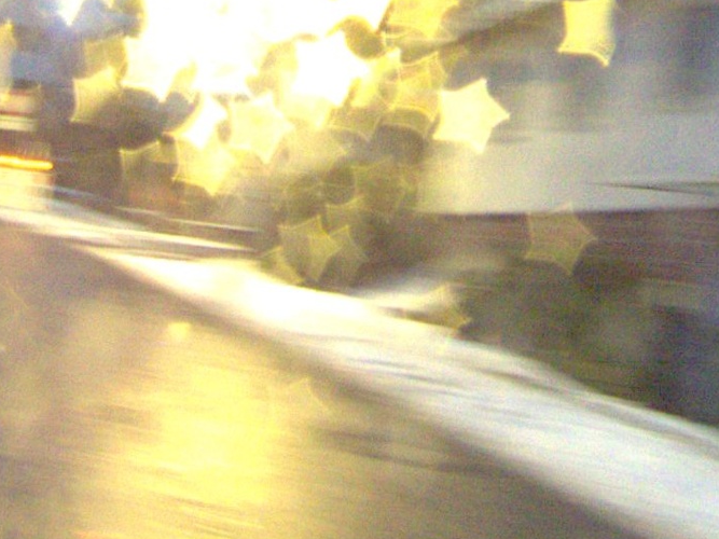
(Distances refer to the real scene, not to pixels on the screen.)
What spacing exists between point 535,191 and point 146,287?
209 inches

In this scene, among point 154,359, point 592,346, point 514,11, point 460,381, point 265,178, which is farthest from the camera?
point 265,178

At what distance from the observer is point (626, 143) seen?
1284 centimetres

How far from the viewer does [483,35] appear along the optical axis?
15580mm

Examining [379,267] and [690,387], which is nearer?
[690,387]

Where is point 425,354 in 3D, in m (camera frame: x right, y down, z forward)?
(0.60, 0.78, 10.67)

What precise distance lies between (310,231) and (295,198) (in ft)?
3.72

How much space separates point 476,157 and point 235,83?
1086 centimetres

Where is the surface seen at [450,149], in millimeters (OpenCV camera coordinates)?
(1380, -1841, 17119)

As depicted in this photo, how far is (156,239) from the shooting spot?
2301cm

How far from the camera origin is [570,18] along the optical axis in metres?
14.1

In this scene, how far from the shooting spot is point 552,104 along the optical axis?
47.4 ft

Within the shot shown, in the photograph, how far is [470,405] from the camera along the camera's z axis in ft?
28.8

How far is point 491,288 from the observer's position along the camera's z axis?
1207 centimetres

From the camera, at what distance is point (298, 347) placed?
1079 centimetres

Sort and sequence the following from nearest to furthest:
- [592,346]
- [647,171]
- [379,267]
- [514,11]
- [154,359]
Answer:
[154,359]
[592,346]
[647,171]
[514,11]
[379,267]

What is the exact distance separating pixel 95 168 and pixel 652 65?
69.8 ft

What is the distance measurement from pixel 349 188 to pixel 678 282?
5984 mm

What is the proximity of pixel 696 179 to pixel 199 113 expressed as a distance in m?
18.3

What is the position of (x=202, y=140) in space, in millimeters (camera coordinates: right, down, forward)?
(-3994, -3143, 26651)

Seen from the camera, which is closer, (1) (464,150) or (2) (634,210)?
(2) (634,210)

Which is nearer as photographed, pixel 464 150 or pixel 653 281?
pixel 653 281

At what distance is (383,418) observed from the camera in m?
8.07
